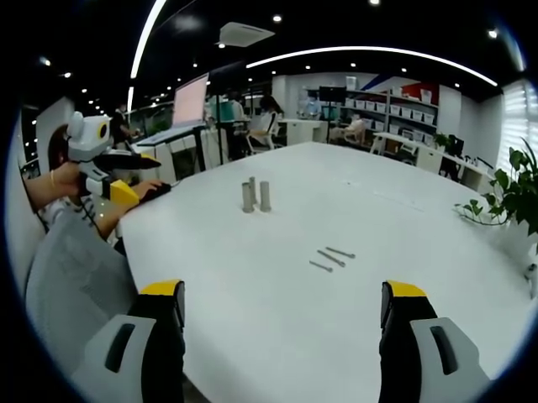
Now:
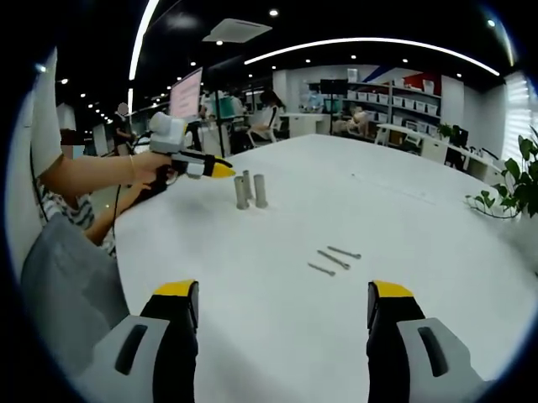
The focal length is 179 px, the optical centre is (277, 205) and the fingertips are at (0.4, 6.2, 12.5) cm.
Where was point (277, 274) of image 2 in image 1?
[282, 270]
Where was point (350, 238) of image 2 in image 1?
[347, 239]
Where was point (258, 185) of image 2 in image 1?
[263, 191]
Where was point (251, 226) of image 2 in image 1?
[256, 228]
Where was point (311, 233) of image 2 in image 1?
[311, 235]
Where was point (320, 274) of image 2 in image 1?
[320, 271]
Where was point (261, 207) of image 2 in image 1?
[265, 211]
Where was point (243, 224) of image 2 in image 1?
[248, 226]
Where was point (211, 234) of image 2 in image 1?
[219, 234]
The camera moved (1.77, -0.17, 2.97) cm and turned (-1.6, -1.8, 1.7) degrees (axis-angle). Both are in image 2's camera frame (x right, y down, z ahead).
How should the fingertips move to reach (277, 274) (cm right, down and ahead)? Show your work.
Same point in image 1: (282, 270)
Lens distortion: too large to triangulate
Depth ≈ 21.6 cm
Right of the camera ≈ 0.1 cm
Down from the camera ≈ 8.8 cm
Offset = (right, down, depth) - fingertips = (0.1, 8.8, 21.6) - (0.4, 6.2, 12.5) = (-0.3, 2.6, 9.1) cm
Between the fingers? no
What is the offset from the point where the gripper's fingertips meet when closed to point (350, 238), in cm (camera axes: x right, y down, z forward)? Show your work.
Same point in image 1: (347, 239)
Lens distortion: small
With the camera's turn undone = (347, 239) rotated by (1.6, 1.8, -1.7) degrees = (354, 232)
Shift in y = 232 - 238 = -6 px, too small to triangulate
Depth ≈ 26.5 cm
Right of the camera ≈ 11.6 cm
Down from the camera ≈ 5.2 cm
Offset = (right, down, depth) - fingertips = (11.6, 5.2, 26.5) - (0.4, 6.2, 12.5) = (11.2, -1.0, 14.0) cm
Between the fingers? no
